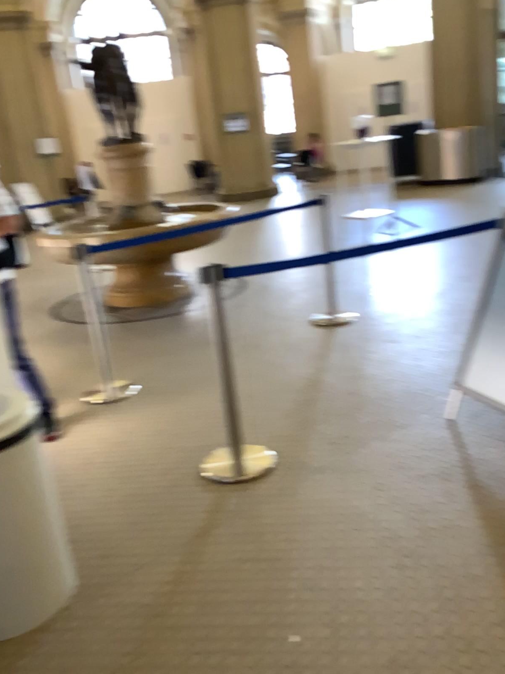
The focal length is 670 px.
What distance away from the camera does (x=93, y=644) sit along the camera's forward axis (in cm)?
212

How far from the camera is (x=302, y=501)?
2.78m

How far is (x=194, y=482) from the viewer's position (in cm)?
304

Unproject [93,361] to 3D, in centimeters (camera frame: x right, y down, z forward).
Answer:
(-116, 18, 487)

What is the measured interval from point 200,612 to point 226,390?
0.97 m

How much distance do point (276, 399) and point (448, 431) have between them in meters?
1.00

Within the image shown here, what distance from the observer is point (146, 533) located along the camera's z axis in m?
2.68

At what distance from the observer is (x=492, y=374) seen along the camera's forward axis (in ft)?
10.0

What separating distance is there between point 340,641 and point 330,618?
99 mm

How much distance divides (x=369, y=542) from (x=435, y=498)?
399 millimetres

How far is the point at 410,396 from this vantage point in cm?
368

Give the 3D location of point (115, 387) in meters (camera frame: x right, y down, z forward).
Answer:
(-0.88, 0.32, 4.29)

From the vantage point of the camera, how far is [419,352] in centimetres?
432

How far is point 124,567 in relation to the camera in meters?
2.47

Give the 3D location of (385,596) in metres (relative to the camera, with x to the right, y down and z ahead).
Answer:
(0.43, 0.84, 2.17)

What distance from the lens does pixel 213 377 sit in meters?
4.37
